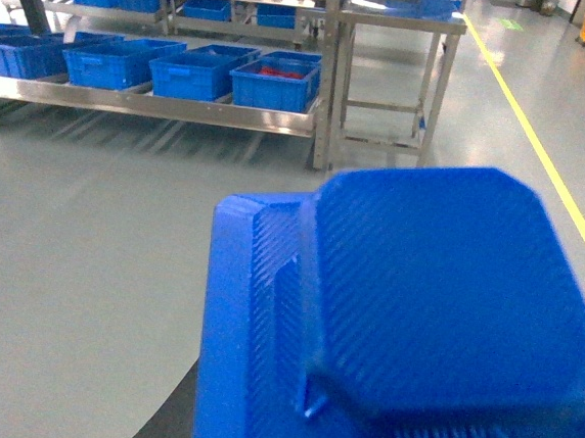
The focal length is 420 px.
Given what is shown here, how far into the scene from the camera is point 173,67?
1998mm

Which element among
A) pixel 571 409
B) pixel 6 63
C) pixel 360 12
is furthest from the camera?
pixel 6 63

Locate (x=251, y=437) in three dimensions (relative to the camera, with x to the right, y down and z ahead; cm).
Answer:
(-0.6, 3.4, 6.3)

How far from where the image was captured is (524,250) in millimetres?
60

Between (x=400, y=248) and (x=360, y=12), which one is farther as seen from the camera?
(x=360, y=12)

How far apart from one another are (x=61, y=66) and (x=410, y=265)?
104.31 inches

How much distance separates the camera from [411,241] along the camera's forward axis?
0.061m

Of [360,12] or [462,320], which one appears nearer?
[462,320]

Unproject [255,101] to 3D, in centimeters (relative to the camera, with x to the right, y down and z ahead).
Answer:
(-17.1, -54.7, 196.4)

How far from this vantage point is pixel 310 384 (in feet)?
0.197

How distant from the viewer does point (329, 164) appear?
225.5 cm

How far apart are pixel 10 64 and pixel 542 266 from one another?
257.0 cm

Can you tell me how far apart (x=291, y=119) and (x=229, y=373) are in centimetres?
193.8

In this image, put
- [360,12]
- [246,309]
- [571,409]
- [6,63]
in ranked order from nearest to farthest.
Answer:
1. [571,409]
2. [246,309]
3. [360,12]
4. [6,63]

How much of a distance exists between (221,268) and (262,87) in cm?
193.6

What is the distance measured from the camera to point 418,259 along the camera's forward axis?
0.060 metres

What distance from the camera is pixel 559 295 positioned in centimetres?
5.6

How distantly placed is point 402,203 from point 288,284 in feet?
0.091

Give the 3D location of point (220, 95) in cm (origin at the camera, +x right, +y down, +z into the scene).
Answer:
(-35.4, -61.2, 209.5)

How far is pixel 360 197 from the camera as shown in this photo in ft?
0.208

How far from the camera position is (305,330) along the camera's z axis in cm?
5.5

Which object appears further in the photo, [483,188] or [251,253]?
[251,253]

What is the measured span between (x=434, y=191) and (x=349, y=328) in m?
0.026
